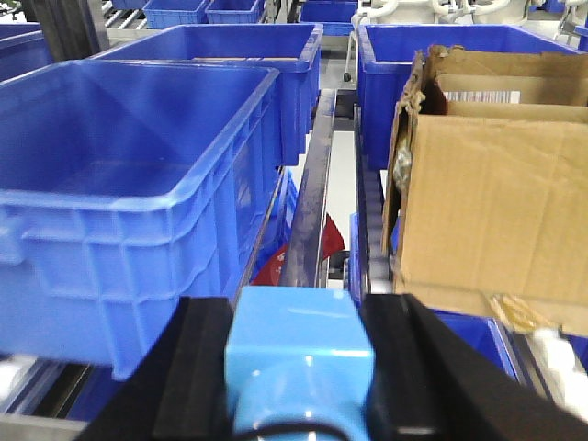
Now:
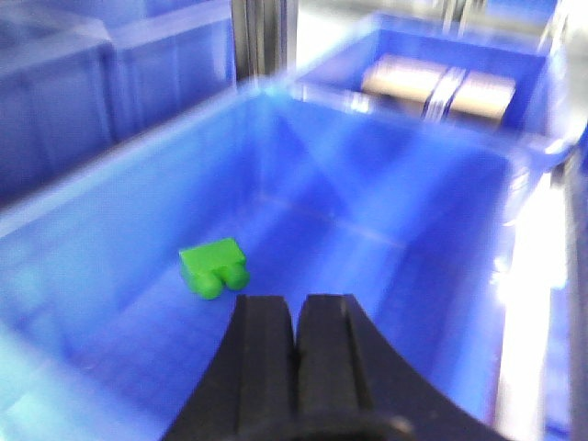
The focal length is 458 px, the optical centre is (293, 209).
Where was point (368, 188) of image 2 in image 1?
[183, 128]
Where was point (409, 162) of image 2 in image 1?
[204, 96]
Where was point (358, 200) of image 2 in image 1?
[178, 141]
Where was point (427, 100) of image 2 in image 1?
hidden
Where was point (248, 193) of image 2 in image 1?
[82, 157]
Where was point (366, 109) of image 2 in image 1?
[160, 61]
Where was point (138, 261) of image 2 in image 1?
out of view
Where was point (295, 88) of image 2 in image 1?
[100, 57]
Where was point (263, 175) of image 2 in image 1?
[93, 140]
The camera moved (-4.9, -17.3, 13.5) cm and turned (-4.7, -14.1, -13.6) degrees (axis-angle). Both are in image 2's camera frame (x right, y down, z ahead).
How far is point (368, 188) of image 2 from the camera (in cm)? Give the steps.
In image 1: (183, 128)
Lens distortion: small
Without the rotation = (183, 128) rotated by (4.7, 14.1, 13.6) degrees = (322, 81)
Shift in y = 81 − 188 = -107 px
Pixels from centre = 81 − 209 = -128 px
Depth = (focal length × move down − pixels from centre × move ahead) ÷ shift = (458 × (-17.3) − (-128) × 13.5) ÷ (-107) = (-7923.4 − (-1728)) ÷ (-107) = -6195.4 ÷ (-107) = 57.9 cm
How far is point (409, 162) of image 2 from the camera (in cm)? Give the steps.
In image 1: (204, 96)
Lens distortion: small
Without the rotation = (204, 96) rotated by (4.7, 14.1, 13.6) degrees = (350, 52)
Shift in y = 52 − 162 = -110 px
Pixels from centre = 52 − 209 = -157 px
Depth = (focal length × move down − pixels from centre × move ahead) ÷ shift = (458 × (-17.3) − (-157) × 13.5) ÷ (-110) = (-7923.4 − (-2119.5)) ÷ (-110) = -5803.9 ÷ (-110) = 52.8 cm
